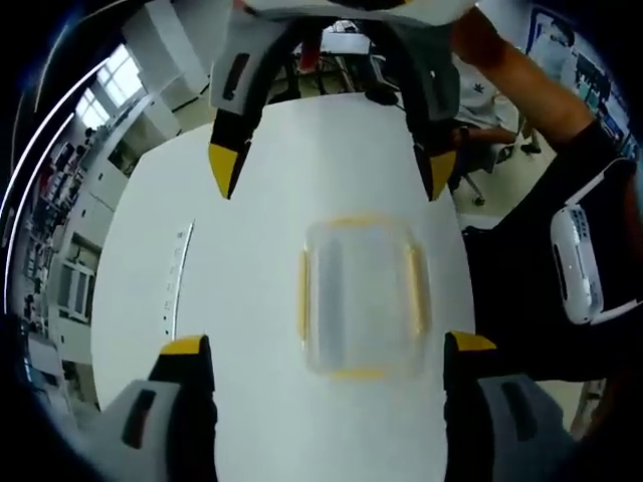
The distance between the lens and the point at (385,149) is 43.4 cm.
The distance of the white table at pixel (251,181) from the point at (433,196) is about 41.0 cm.
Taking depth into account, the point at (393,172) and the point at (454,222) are 15.9 cm apart.
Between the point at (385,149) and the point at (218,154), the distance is 40.4 cm.
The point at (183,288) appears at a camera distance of 37.0 cm.
